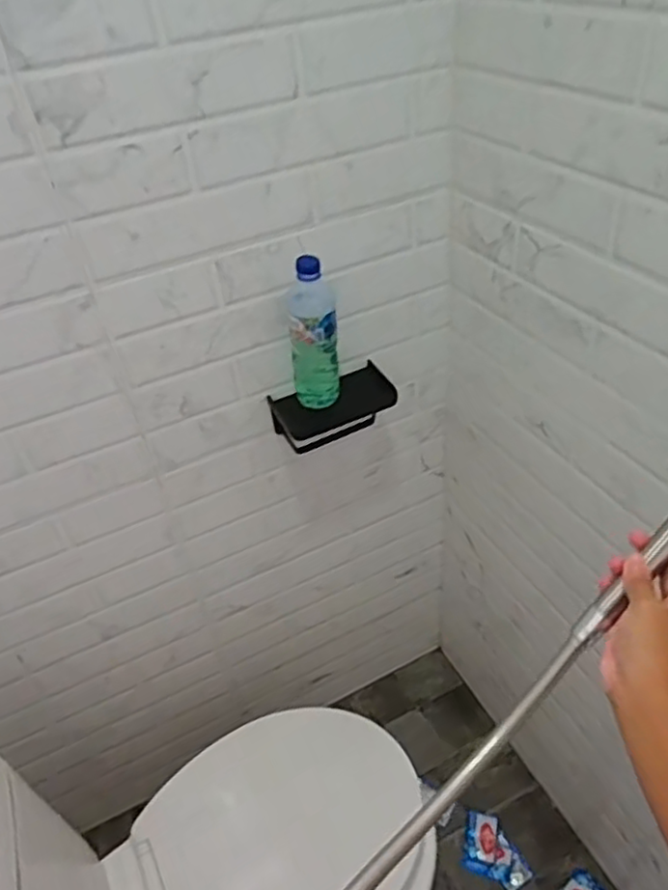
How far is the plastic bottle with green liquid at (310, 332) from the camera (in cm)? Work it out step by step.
Edge pixels: (307, 254), (319, 409)
Real span: about 21.2 cm
Apparent span = sqrt((319 - 307)^2 + (409 - 254)^2) = 155 px
Focal length: about 660 px
Depth = focal length * real span / apparent span = 660 * 21.2 / 155 = 90.3 cm
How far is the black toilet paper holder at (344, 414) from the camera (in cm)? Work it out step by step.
Edge pixels: (275, 431), (395, 387)
Real span: about 19.5 cm
Apparent span = sqrt((395 - 275)^2 + (431 - 387)^2) = 128 px
Depth = focal length * real span / apparent span = 660 * 19.5 / 128 = 100.5 cm
